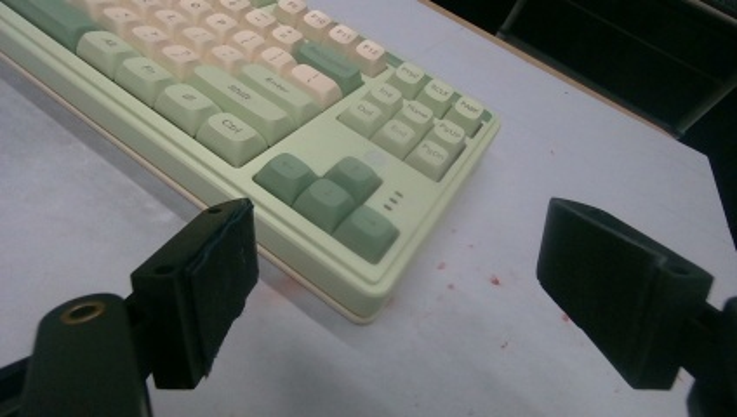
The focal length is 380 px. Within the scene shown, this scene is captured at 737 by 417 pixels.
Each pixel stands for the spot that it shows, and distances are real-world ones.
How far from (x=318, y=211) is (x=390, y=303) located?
4.9 centimetres

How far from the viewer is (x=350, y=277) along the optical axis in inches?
5.21

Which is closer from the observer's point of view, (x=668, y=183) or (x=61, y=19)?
(x=61, y=19)

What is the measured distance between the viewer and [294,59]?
0.637 ft

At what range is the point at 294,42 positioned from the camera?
20.1cm

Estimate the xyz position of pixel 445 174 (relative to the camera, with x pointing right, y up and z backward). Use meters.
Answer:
(0.037, 0.016, -0.178)

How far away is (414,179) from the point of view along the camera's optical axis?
169mm

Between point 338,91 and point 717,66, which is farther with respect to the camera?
point 717,66

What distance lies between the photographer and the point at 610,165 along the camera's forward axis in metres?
0.303

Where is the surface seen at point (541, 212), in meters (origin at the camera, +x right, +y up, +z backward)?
(0.105, -0.003, -0.229)

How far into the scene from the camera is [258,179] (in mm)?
144

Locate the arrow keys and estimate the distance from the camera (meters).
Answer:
[331, 204], 0.138 meters

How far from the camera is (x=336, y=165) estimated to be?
155mm

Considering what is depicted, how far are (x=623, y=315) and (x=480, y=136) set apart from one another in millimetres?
146

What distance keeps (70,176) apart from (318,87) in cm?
11.0

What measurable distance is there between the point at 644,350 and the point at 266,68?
184 mm

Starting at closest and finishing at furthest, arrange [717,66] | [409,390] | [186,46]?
1. [409,390]
2. [186,46]
3. [717,66]

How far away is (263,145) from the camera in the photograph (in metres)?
0.155
